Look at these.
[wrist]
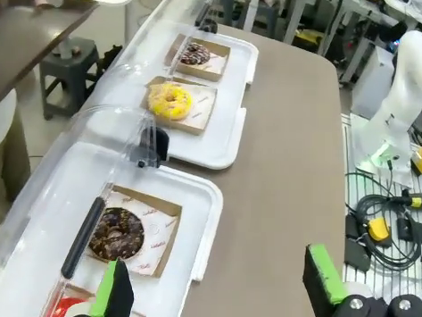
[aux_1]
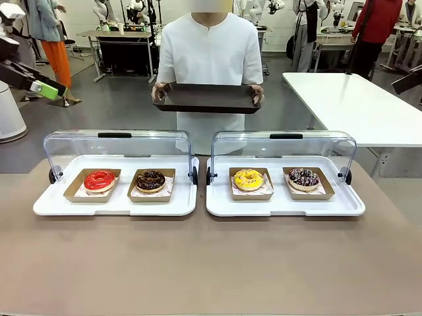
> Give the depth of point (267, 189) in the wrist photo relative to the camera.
~619 millimetres
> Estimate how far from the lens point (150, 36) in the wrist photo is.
~560 millimetres
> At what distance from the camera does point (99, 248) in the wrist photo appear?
~450 millimetres
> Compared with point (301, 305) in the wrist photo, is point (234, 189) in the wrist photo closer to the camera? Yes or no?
no
